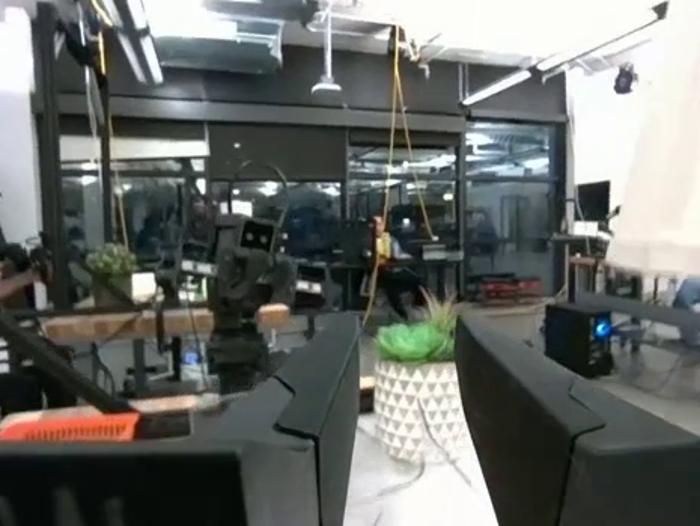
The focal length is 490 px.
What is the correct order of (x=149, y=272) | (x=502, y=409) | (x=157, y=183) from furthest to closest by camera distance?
(x=157, y=183) → (x=149, y=272) → (x=502, y=409)

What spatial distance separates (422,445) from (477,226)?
449.2cm

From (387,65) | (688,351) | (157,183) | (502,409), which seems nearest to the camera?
(502,409)

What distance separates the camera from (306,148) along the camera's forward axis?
4.472 m

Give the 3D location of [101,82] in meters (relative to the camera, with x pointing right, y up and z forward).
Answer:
(-1.472, 1.074, 2.951)

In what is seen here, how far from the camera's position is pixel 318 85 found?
4432 mm

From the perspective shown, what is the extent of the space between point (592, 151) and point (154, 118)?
406.7 cm

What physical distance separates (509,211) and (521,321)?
124.6 cm

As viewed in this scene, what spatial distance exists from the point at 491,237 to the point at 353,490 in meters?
4.625

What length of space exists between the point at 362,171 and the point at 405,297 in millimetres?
1251

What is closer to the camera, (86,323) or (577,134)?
(86,323)

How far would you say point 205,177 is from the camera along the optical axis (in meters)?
4.313

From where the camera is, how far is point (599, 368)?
10.563ft

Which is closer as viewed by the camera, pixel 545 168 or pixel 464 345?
pixel 464 345

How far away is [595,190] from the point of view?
3.563 m

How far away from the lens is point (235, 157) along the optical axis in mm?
4360

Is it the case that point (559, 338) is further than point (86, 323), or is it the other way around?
point (559, 338)

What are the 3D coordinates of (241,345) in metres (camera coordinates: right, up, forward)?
(-0.152, -0.117, 0.704)

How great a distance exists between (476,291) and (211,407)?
172.70 inches

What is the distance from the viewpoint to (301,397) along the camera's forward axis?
69mm

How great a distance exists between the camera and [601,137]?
4610 mm

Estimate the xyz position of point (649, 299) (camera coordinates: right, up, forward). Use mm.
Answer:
(2049, -247, 3244)

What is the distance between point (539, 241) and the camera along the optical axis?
5.016 m
